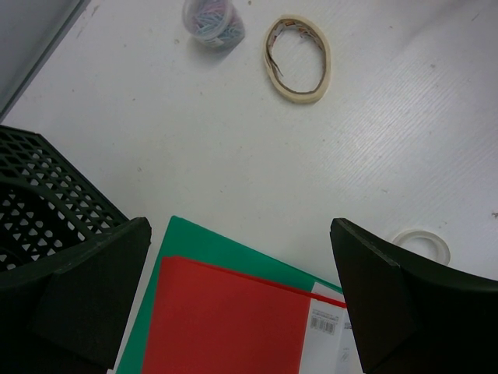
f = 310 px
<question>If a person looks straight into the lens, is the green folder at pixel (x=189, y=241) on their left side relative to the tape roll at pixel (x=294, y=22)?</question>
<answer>no</answer>
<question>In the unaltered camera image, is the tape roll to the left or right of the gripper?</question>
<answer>right</answer>
